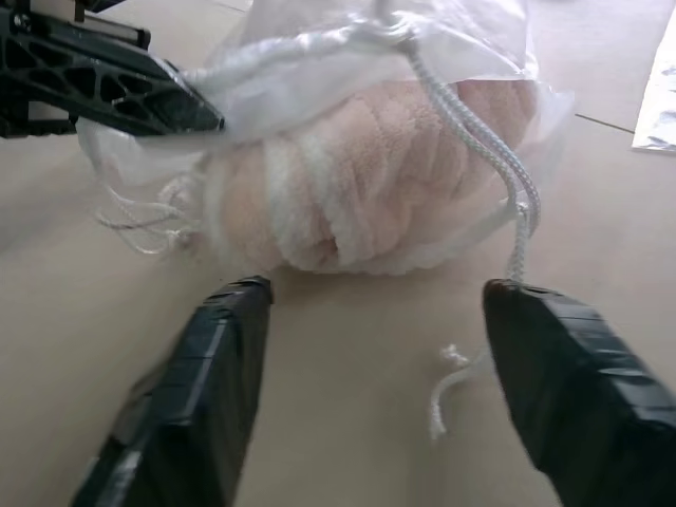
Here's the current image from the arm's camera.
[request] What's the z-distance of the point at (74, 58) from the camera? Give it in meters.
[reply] 0.13m
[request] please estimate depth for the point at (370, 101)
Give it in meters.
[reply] 0.12m
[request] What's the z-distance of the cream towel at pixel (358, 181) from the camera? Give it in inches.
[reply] 5in
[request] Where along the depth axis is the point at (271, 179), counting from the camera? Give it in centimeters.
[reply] 13cm
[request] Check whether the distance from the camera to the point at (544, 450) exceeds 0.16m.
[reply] nope
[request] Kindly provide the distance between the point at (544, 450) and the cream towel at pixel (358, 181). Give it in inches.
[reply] 3in
